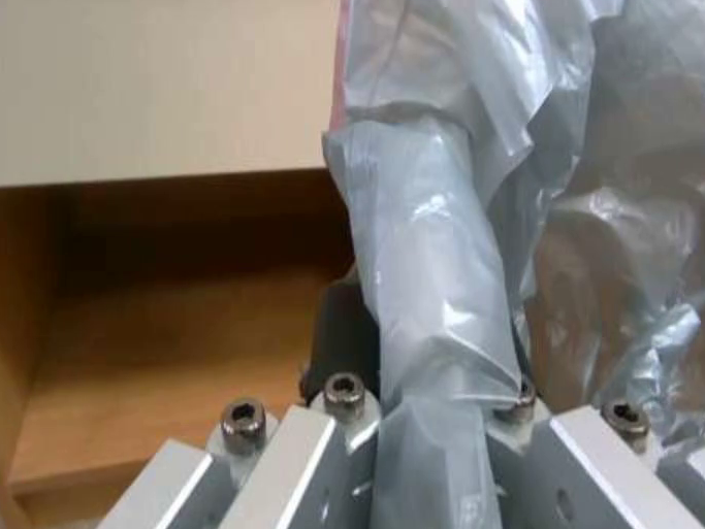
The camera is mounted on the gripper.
Operator: I need to know which of the point at <261, 274> and the point at <453, 18> is farther from the camera.
Robot: point at <261, 274>
Operator: Which is nearer to the camera, would you say: the shelf at <167, 252> or the point at <105, 325>?
Robot: point at <105, 325>
Operator: which one is more distant the point at <461, 154> or the point at <289, 492>
Robot: point at <461, 154>
